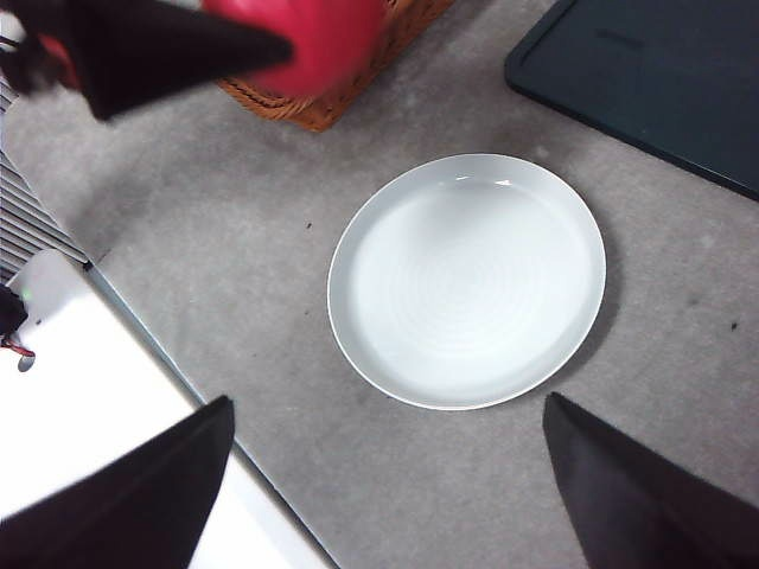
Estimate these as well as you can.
When the tomato located at (311, 40) is moved to the plate located at (465, 279), does it go right or left in the photo?
Right
So to get the plate located at (465, 279) to the tomato located at (311, 40), are we moving it closer to the camera or farther from the camera?
Closer
Direction in the image for moving the plate located at (465, 279) to the tomato located at (311, 40)? Answer up or down.
Up
